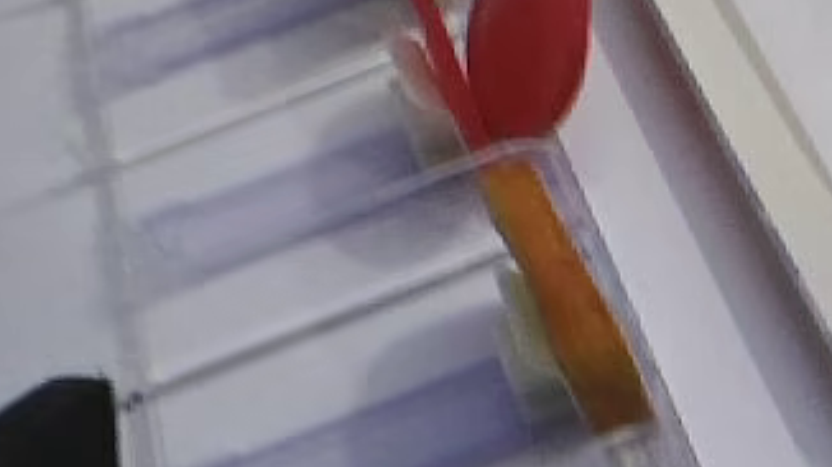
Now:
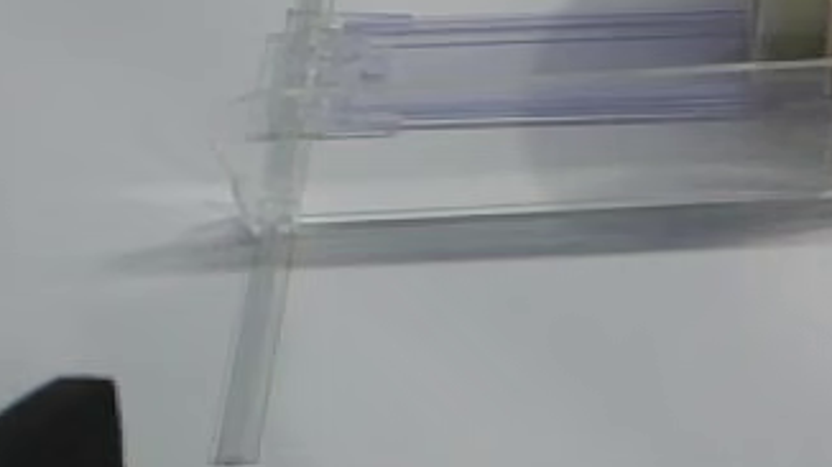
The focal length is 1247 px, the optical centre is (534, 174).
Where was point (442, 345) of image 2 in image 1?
out of view
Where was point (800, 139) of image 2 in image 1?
[573, 456]
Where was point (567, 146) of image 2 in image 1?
out of view
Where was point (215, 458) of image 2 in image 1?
out of view
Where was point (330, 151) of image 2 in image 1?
out of view
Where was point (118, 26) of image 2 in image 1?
out of view
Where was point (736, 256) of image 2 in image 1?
out of view
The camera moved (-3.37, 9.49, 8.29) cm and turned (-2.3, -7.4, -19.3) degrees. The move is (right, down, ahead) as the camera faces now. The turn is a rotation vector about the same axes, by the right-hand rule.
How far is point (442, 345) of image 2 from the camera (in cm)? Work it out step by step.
Match in image 1: out of view, so can't triangulate
Depth ≈ 31.0 cm
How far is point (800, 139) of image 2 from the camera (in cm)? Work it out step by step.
Match in image 1: (573, 456)
Lens distortion: small
Corrected for the turn = (573, 456) rotated by (2.3, 7.4, 19.3) degrees = (644, 431)
Shift in y = 431 - 139 = 292 px
Pixels from centre = 431 - 174 = 257 px
Depth = (focal length × move down - pixels from centre × move ahead) / shift = (1247 × 9.49 - 257 × 8.29) / 292 = (11834.03 - 2130.53) / 292 = 9703.5 / 292 = 33.2 cm
